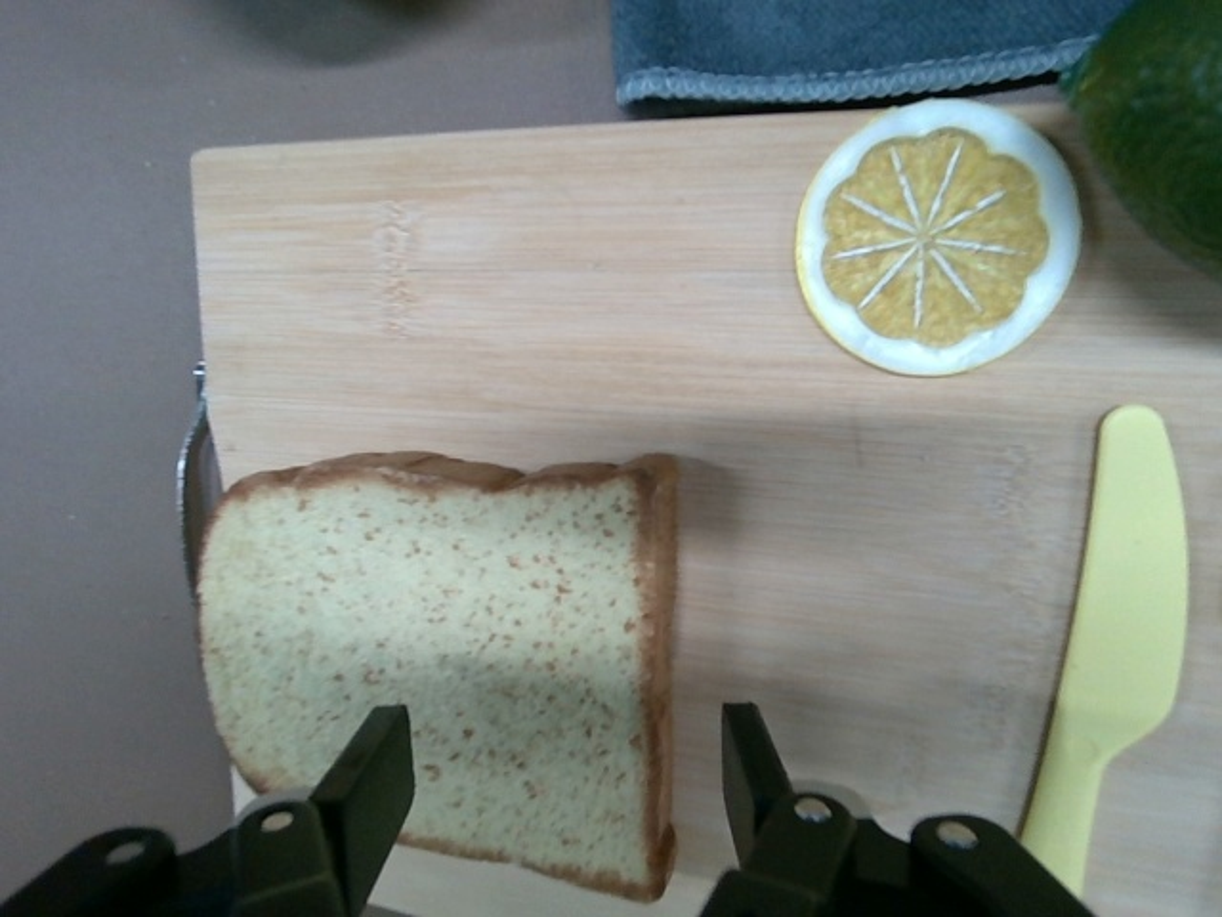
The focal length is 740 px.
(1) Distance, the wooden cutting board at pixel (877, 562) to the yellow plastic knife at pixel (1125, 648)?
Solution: approx. 56 mm
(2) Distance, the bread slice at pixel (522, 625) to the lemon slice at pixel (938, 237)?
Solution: approx. 135 mm
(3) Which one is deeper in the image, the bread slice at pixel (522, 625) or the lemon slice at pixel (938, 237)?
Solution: the bread slice
